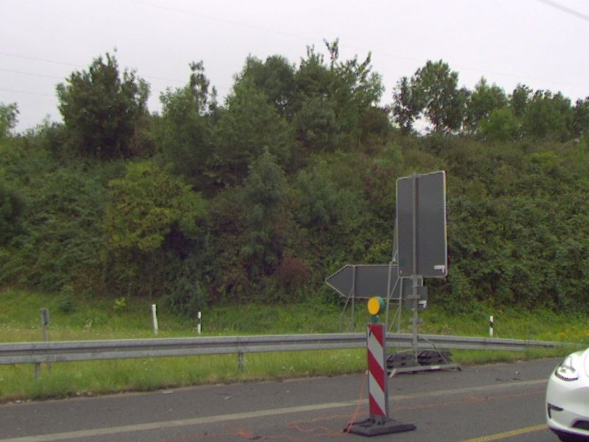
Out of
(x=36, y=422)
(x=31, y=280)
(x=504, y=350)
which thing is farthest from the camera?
(x=31, y=280)

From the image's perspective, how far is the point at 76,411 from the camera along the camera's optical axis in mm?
8989

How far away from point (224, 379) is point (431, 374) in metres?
4.16

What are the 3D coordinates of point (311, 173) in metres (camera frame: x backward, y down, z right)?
(-40.92, -2.49, 0.87)

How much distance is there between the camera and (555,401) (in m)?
7.33

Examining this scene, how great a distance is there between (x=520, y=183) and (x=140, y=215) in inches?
799

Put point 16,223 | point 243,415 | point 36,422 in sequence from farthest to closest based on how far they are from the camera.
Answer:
point 16,223, point 243,415, point 36,422

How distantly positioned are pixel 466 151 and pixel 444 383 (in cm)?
3608

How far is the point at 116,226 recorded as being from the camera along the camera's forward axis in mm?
33879

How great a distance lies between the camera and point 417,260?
49.6 feet

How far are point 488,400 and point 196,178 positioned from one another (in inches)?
1180

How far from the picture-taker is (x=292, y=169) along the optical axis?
4309 centimetres

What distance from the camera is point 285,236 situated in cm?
3572

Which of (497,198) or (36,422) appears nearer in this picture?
(36,422)

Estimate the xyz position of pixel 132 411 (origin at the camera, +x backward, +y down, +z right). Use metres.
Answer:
(-8.98, 2.32, -2.07)

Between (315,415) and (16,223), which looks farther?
(16,223)

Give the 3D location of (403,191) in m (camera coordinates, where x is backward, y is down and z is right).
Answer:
(-15.52, -0.56, 2.24)

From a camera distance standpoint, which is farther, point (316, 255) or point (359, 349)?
point (316, 255)

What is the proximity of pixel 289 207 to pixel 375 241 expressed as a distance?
5308mm

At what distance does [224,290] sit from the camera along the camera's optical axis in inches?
1334

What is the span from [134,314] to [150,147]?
1415cm

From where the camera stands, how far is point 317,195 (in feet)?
118

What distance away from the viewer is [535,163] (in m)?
49.6
